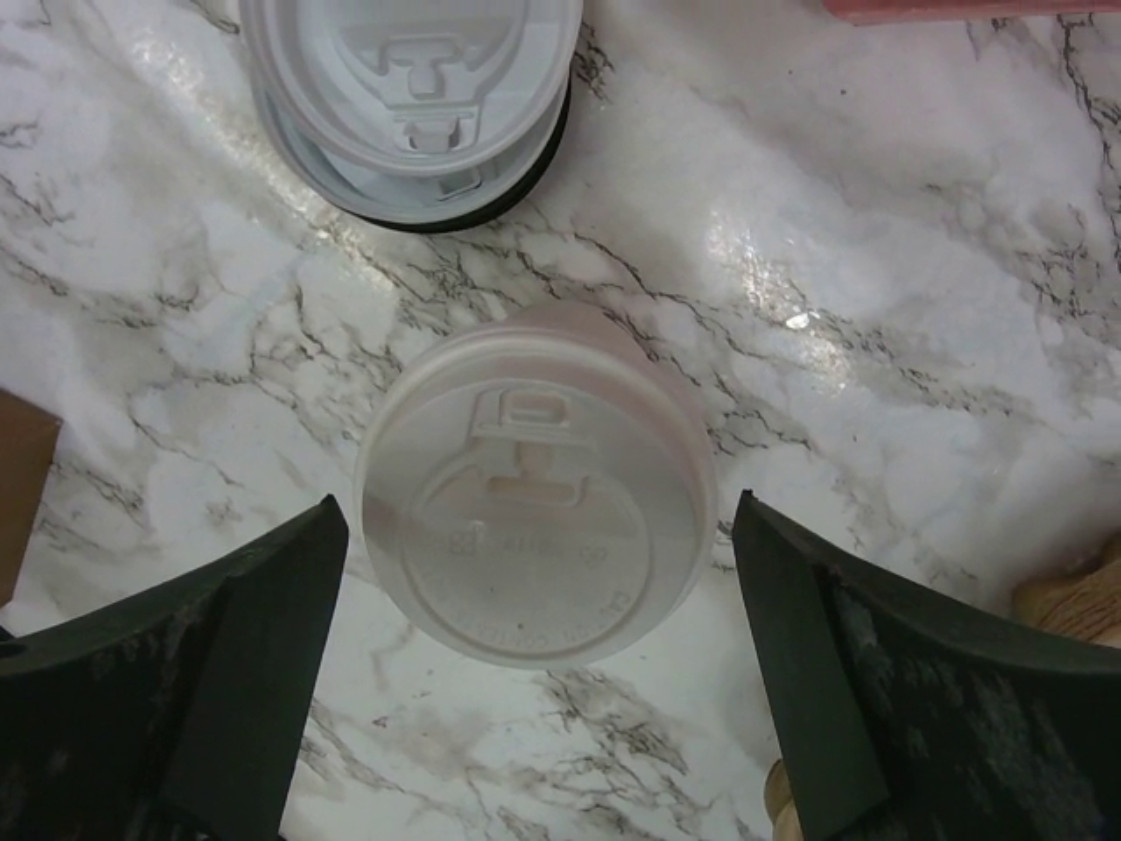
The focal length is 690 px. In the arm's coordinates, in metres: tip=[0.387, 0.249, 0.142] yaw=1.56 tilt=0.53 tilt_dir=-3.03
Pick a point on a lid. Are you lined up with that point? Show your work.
Lid: pixel (414, 88)
Spot straight below the gripper: (541, 498)
Offset right in the image ≈ -0.042 m
Offset up in the image ≈ 0.094 m
Image right, in the arm's axes = (cos(yaw), sin(yaw)) = (cos(1.56), sin(1.56)) = (0.011, 1.000)
Image up, in the arm's axes = (-sin(yaw), cos(yaw)) = (-1.000, 0.011)
Move = offset right · image right + offset up · image up = -0.042 · (0.011, 1.000) + 0.094 · (-1.000, 0.011) = (-0.094, -0.041) m
Target = tip + move = (0.387, 0.249) + (-0.094, -0.041) = (0.293, 0.208) m
Distance to move = √((-0.094)² + (-0.041)²) = 0.103 m
Lined up (within 0.02 m)? 0.103 ≥ 0.02, so no
